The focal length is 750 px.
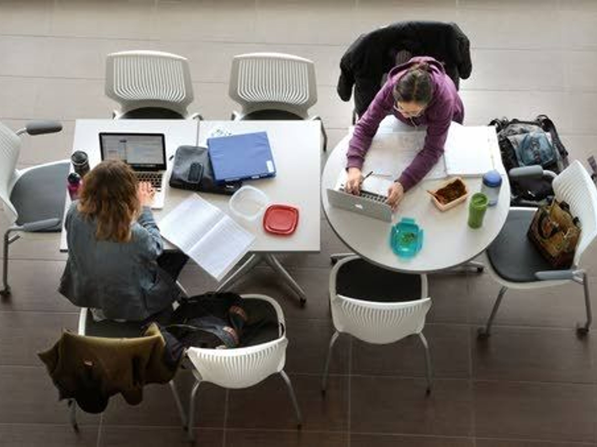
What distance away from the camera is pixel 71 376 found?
125 inches

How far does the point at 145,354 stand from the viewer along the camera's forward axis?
3.06 meters

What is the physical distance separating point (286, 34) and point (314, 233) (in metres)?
2.03

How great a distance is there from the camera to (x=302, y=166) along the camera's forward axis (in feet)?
11.9

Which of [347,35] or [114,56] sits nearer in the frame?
[114,56]

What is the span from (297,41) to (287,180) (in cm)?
170

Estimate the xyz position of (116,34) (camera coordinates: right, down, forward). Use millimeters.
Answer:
(-1206, -1260, 4994)

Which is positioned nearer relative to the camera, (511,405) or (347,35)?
(511,405)

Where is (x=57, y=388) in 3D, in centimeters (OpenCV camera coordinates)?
(-107, 73, 333)

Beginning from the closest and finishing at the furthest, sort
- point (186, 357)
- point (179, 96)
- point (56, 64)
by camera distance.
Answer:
point (186, 357)
point (179, 96)
point (56, 64)

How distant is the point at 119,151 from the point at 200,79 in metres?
1.45

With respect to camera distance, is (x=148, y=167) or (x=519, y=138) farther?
(x=519, y=138)

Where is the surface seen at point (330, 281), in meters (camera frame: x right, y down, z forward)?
(0.15, 0.27, 3.57)

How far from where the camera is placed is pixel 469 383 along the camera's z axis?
3878 mm

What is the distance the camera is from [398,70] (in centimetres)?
357

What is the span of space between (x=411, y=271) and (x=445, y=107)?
0.77 meters

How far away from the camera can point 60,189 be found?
3914 mm

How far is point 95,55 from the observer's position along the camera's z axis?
493cm

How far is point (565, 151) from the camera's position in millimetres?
4404

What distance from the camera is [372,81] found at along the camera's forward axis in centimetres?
396

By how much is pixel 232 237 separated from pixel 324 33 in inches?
82.3

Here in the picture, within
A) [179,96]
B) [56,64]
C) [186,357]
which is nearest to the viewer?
[186,357]

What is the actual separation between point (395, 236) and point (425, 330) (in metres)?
0.88
